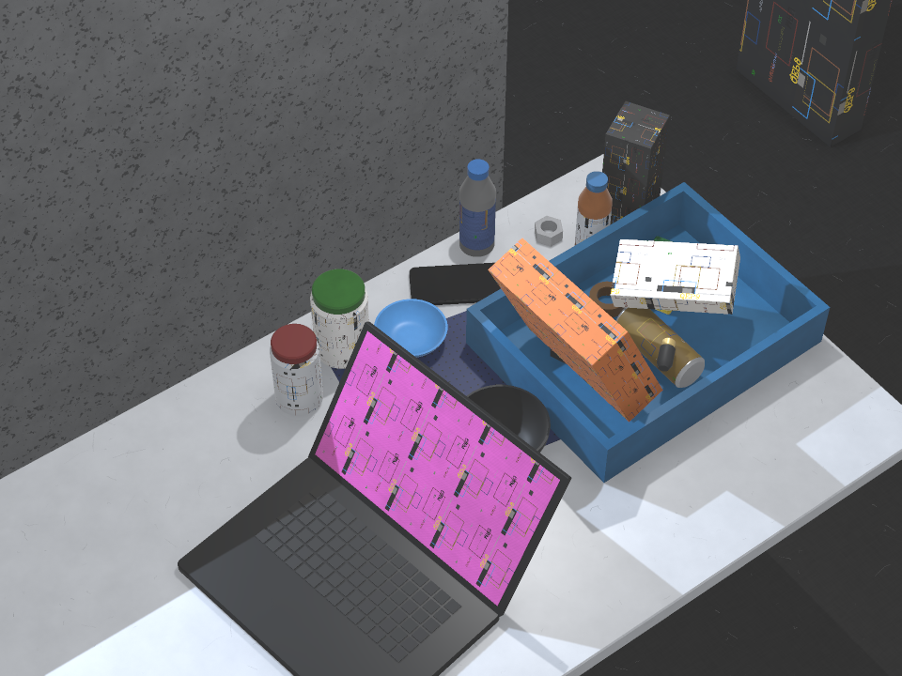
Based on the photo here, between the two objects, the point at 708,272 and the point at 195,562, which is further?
the point at 708,272

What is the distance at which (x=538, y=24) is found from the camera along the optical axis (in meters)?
4.111

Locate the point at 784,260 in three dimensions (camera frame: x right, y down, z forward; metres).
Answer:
(0.661, -0.154, 3.668)

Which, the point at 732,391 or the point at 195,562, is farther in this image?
the point at 732,391

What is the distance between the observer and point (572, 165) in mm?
3834

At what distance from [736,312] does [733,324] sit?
0.023 metres

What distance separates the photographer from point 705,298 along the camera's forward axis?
2.506m

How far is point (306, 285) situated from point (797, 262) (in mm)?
1089

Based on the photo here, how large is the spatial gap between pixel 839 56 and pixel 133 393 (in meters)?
1.606

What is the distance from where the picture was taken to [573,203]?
277.0cm

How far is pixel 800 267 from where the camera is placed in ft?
11.999

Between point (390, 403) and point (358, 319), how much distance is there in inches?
6.96

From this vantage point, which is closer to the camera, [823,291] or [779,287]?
[779,287]

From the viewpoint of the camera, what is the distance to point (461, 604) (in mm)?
2318

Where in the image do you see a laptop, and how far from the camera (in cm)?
[384, 528], 239.0 cm

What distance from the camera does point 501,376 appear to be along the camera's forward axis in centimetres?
255.4

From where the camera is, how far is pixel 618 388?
239.4 cm

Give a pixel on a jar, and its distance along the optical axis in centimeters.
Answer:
(338, 314), 247.9 centimeters

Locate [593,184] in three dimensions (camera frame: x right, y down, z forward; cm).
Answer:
(20.0, -21.6, 259.6)
